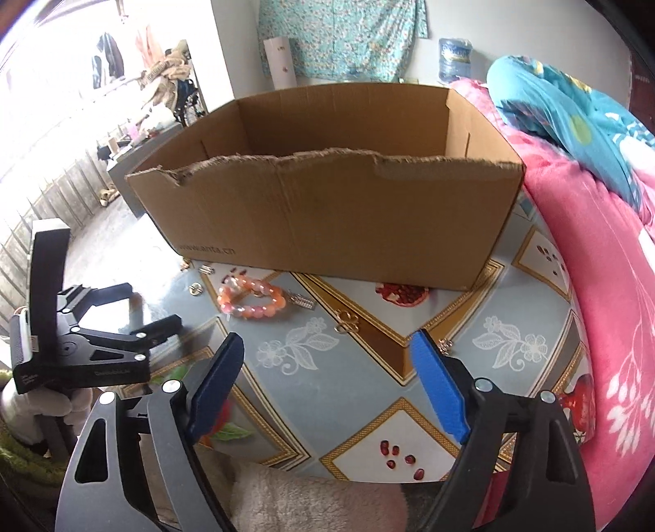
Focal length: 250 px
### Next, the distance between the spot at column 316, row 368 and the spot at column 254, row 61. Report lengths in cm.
226.1 cm

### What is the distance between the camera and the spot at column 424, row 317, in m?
0.175 m

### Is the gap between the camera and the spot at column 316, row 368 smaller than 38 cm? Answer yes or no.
Yes

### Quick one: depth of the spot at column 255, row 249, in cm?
20.3 cm

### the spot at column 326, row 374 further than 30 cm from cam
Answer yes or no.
No

